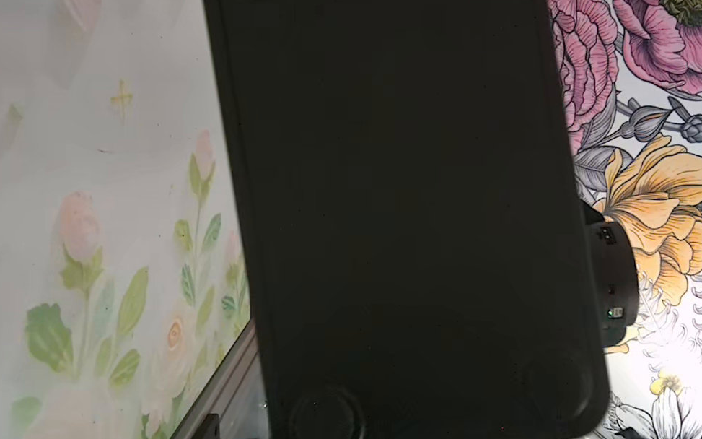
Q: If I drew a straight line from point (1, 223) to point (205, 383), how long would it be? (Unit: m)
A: around 0.319 m
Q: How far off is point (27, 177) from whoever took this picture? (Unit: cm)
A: around 30.3 cm
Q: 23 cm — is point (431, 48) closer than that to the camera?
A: yes
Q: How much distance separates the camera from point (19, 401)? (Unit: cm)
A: around 30.9 cm
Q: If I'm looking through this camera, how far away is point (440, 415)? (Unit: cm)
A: around 10.0 cm
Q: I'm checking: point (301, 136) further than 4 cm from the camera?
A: yes
